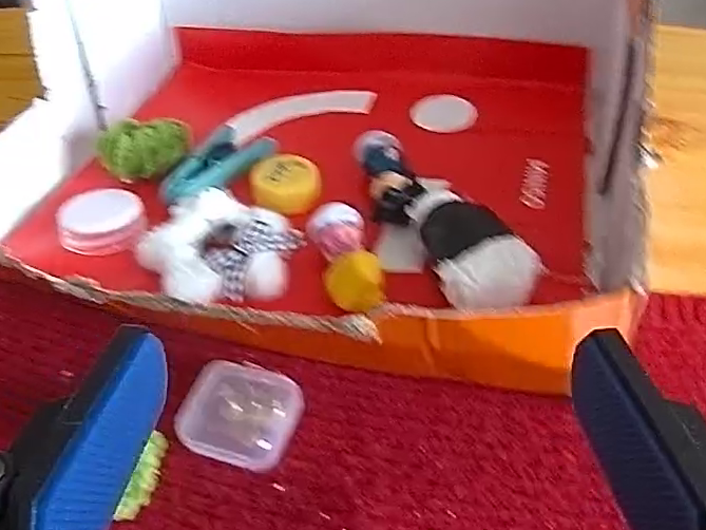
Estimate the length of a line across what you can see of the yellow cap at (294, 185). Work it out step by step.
Actual size ≈ 2.7 cm
Endpoints: (250, 185), (321, 185)
Size in pixels = 321 − 250 = 71 px
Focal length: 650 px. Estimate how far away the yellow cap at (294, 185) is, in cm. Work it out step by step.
Distance = focal length × actual size ÷ size in pixels = 650 × 2.7 ÷ 71 = 24.7 cm
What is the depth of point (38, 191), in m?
0.257
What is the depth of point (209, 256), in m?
0.209
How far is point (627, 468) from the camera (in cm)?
8.2
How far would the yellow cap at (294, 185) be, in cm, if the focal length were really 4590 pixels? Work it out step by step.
Distance = focal length × actual size ÷ size in pixels = 4590 × 2.7 ÷ 71 = 174.5 cm
